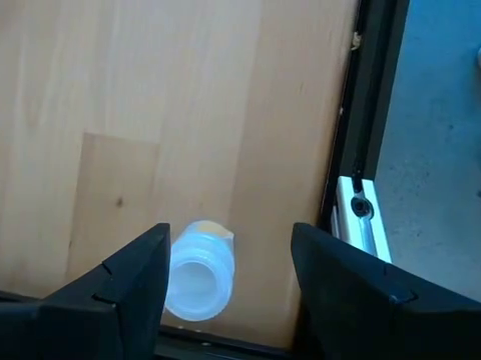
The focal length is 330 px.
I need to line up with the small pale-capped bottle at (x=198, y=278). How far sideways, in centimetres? Looks like 1.0 cm left.
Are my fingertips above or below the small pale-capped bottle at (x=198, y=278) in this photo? The fingertips appear above the small pale-capped bottle at (x=198, y=278) in the photo.
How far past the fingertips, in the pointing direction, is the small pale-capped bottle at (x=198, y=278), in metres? 0.013 m ahead.
